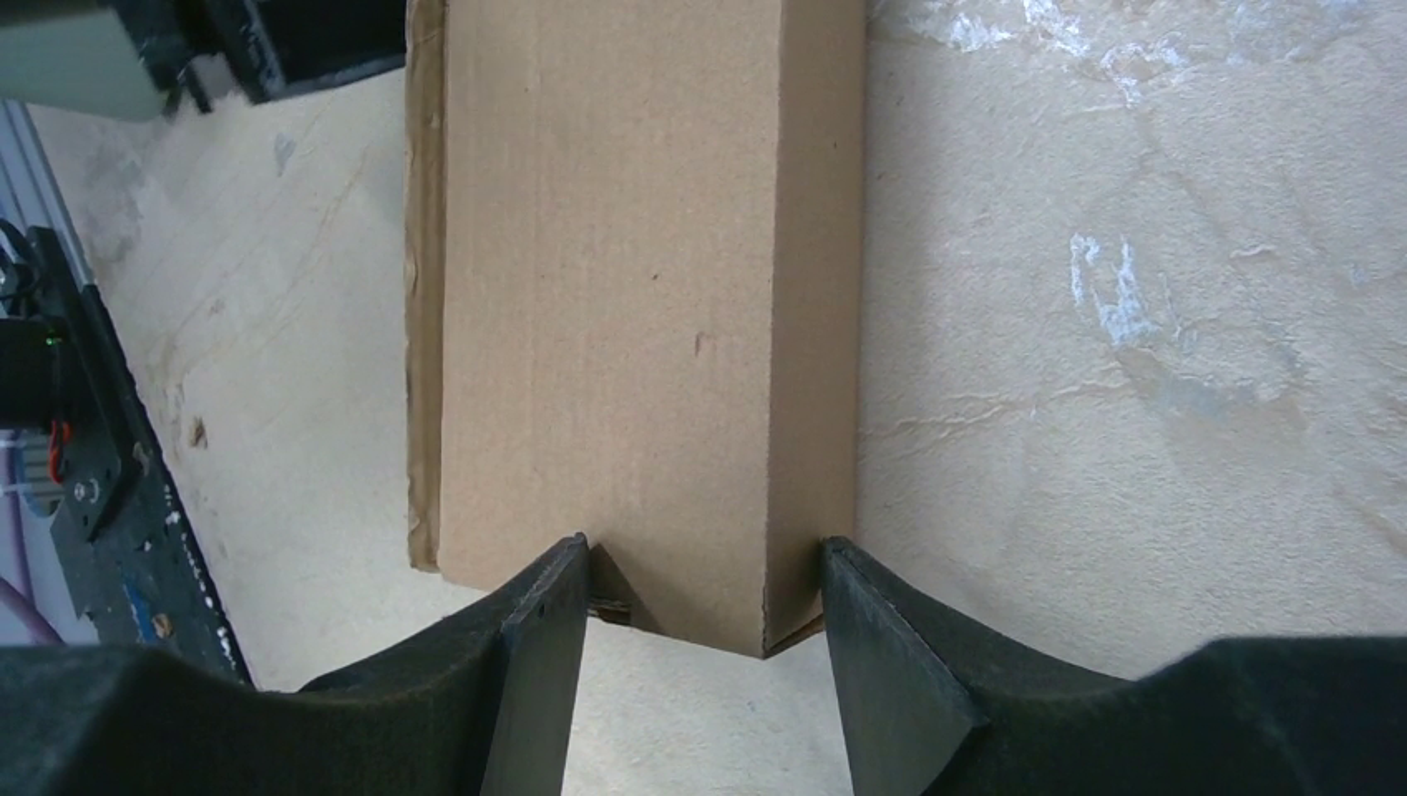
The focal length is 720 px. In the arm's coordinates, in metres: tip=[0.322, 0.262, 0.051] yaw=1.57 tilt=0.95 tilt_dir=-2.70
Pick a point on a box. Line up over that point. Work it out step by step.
Box: pixel (637, 198)
Spot straight below the gripper: (707, 535)
Error right in the picture ≈ -0.009 m
Error up in the picture ≈ 0.068 m
Picture right, in the arm's axes = (cos(yaw), sin(yaw)) = (cos(1.57), sin(1.57)) = (0.001, 1.000)
Picture up, in the arm's axes = (-sin(yaw), cos(yaw)) = (-1.000, 0.001)
Move = error right × picture right + error up × picture up = -0.009 × (0.001, 1.000) + 0.068 × (-1.000, 0.001) = (-0.068, -0.009) m
Goal = tip + move = (0.322, 0.262) + (-0.068, -0.009) = (0.254, 0.253) m
Distance to move = √((-0.068)² + (-0.009)²) = 0.069 m
Already lined up (within 0.02 m)? 0.069 ≥ 0.02, so no
